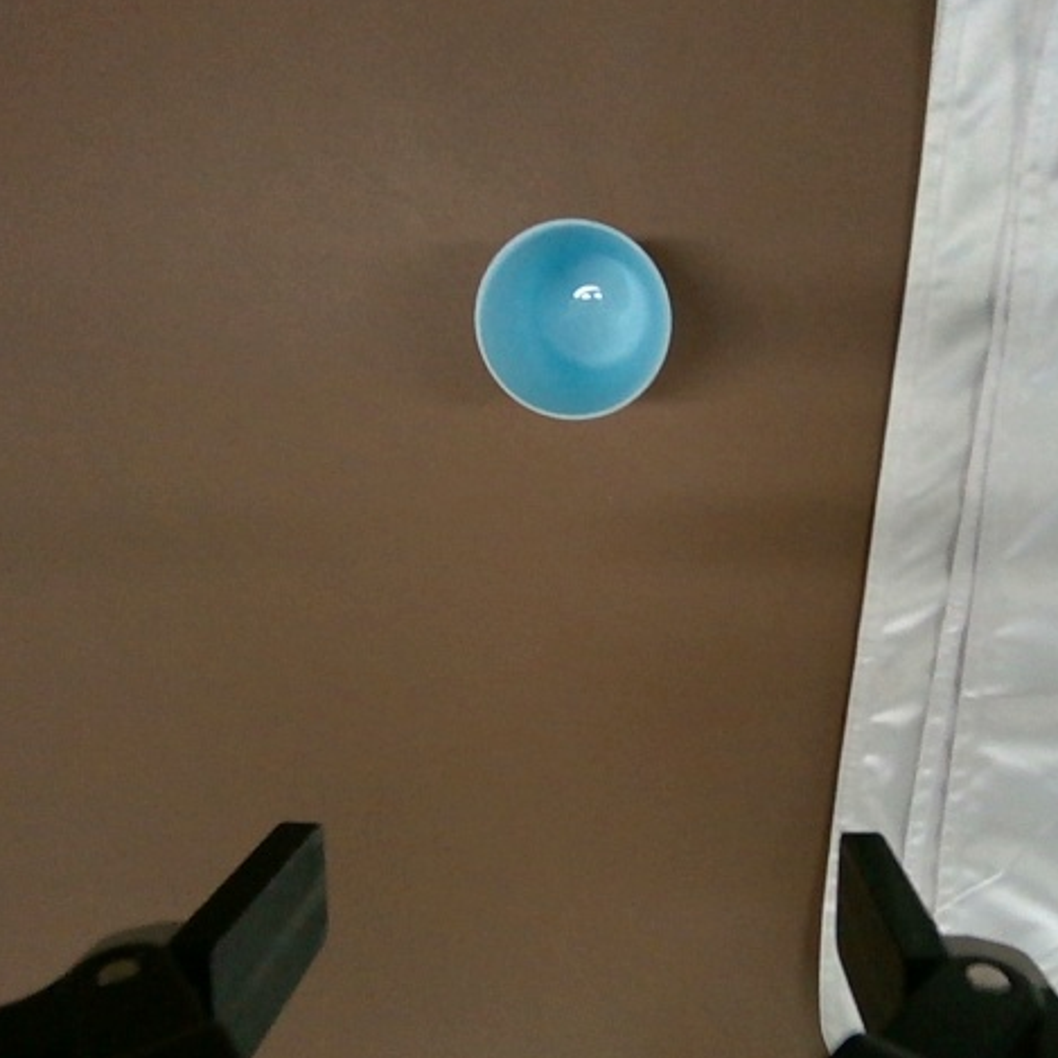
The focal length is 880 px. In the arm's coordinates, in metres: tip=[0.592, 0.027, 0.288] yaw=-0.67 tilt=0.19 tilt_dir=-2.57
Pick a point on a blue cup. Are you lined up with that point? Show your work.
Blue cup: at (574, 307)
Where the gripper would land: (654, 510)
Offset right in the picture ≈ -0.035 m
Offset up in the picture ≈ 0.101 m
Picture right, in the arm's axes = (cos(yaw), sin(yaw)) = (cos(-0.67), sin(-0.67)) = (0.784, -0.621)
Picture up, in the arm's axes = (-sin(yaw), cos(yaw)) = (0.621, 0.784)
Move = offset right · picture right + offset up · picture up = -0.035 · (0.784, -0.621) + 0.101 · (0.621, 0.784) = (0.035, 0.101) m
Goal = tip + move = (0.592, 0.027) + (0.035, 0.101) = (0.627, 0.128) m
Length of the move = √(0.035² + 0.101²) = 0.107 m
Lined up (within 0.02 m)? 0.107 ≥ 0.02, so no
